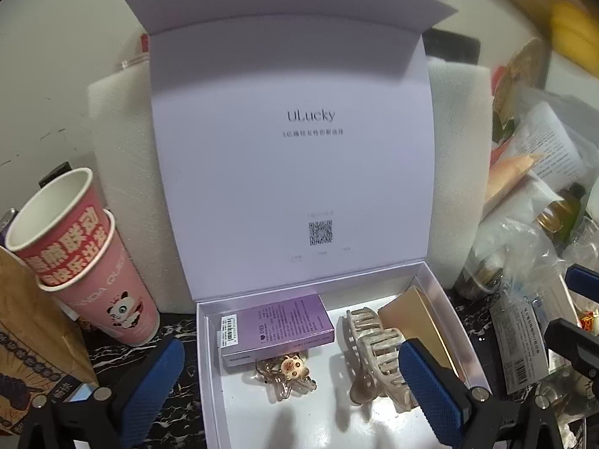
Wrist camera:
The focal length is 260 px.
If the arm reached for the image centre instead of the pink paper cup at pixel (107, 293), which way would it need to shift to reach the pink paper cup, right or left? left
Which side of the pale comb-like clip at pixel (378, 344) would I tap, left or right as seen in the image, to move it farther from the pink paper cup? left
